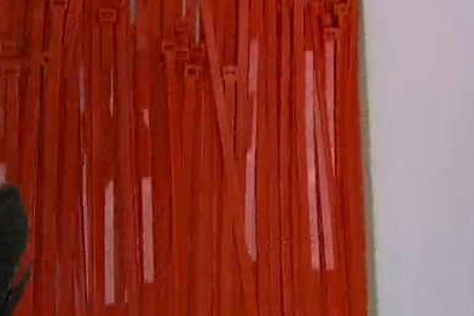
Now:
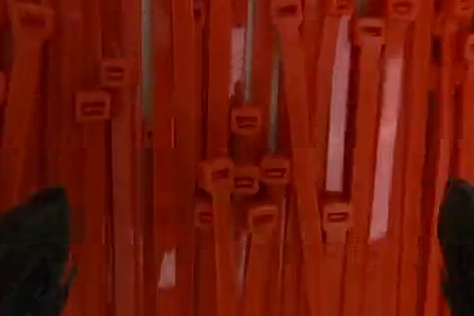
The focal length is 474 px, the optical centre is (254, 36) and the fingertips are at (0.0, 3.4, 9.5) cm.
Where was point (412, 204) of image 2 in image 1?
[271, 69]
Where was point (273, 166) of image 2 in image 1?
[197, 47]
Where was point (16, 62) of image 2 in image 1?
out of view
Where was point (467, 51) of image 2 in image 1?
out of view
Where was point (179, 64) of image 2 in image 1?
out of view
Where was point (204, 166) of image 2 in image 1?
[161, 43]
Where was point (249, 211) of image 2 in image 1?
[185, 68]
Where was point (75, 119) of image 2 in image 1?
[99, 20]
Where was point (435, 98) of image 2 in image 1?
[280, 15]
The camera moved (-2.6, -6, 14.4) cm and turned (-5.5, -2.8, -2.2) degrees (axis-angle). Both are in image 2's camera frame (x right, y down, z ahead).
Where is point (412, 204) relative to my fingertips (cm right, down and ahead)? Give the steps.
In image 1: (271, 69)
Lens distortion: small
Without the rotation = (271, 69) rotated by (5.5, 2.8, 2.2) degrees = (294, 25)
Shift in y = 25 - 204 = -179 px
Pixels from centre = 25 - 36 = -11 px
Depth = (focal length * move down - pixels from centre * move ahead) / shift = (474 * (-6) - (-11) * 14.4) / (-179) = (-2844 - (-158.4)) / (-179) = -2685.6 / (-179) = 15.0 cm
Right of the camera = (x - centre x) * depth / focal length = (412 - 254) * 15.0 / 474 = 5.0 cm
Down from the camera = (y - centre y) * depth / focal length = (204 - 36) * 15.0 / 474 = 5.3 cm
Offset = (right, down, depth) - fingertips = (5.0, 5.3, 15.0) - (0.0, 3.4, 9.5) = (5.0, 1.9, 5.5) cm
Would closing now pinch that exact spot? no
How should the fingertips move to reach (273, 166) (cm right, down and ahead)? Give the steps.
In image 1: (197, 47)
Lens distortion: small
Without the rotation = (197, 47) rotated by (5.5, 2.8, 2.2) degrees = (221, 0)
Shift in y = 0 - 166 = -166 px
Pixels from centre = 0 - 36 = -36 px
Depth = (focal length * move down - pixels from centre * move ahead) / shift = (474 * (-6) - (-36) * 14.4) / (-166) = (-2844 - (-518.4)) / (-166) = -2325.6 / (-166) = 14.0 cm
Right of the camera = (x - centre x) * depth / focal length = (273 - 254) * 14.0 / 474 = 0.6 cm
Down from the camera = (y - centre y) * depth / focal length = (166 - 36) * 14.0 / 474 = 3.8 cm
Offset = (right, down, depth) - fingertips = (0.6, 3.8, 14.0) - (0.0, 3.4, 9.5) = (0.6, 0.4, 4.5) cm
Would closing now pinch that exact spot? no
